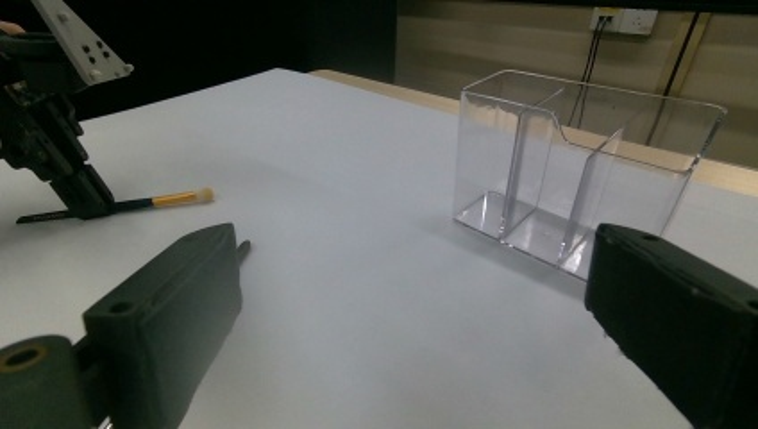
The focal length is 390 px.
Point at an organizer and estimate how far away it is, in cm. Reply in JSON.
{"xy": [580, 152], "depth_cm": 20.5}
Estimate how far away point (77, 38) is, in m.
0.257
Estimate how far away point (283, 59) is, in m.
1.108
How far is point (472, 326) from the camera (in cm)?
21.5
